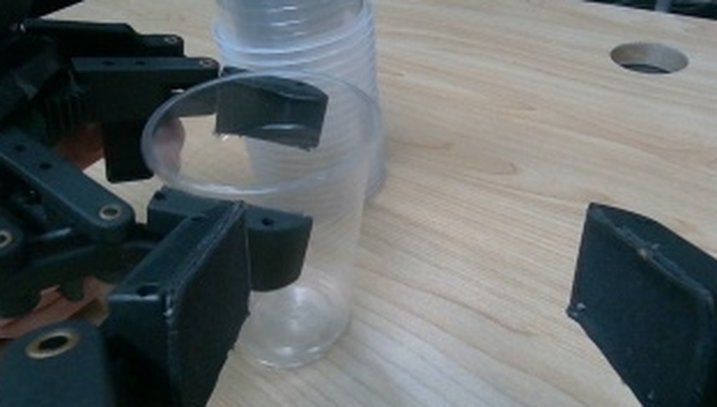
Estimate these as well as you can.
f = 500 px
measured depth of the spot at pixel column 205, row 201: 119 millimeters
measured depth of the spot at pixel column 17, row 70: 145 millimeters
measured depth of the spot at pixel column 230, row 159: 181 millimeters
measured depth of the spot at pixel column 65, row 272: 119 millimeters
